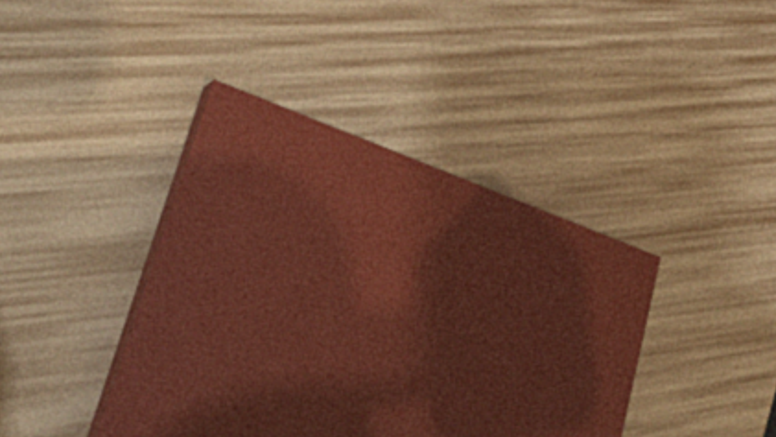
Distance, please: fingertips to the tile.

5.0 cm.

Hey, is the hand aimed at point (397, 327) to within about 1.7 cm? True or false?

False.

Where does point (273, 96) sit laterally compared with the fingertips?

0.3 cm to the left.

